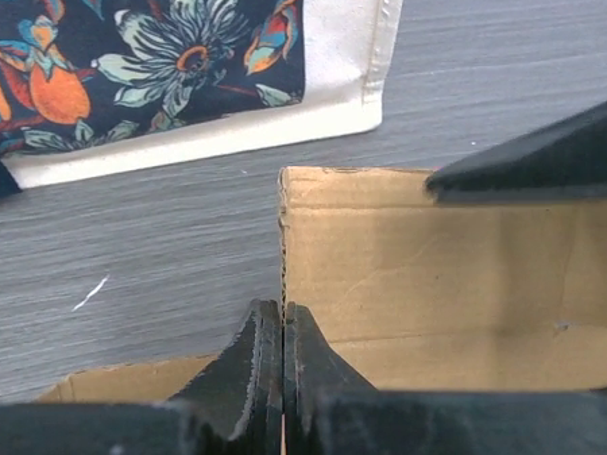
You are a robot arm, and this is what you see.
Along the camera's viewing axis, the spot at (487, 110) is 14.7 inches out.
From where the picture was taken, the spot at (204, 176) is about 12.6 inches away.
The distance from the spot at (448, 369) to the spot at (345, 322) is 1.8 inches.
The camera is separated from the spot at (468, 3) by 17.0 inches.
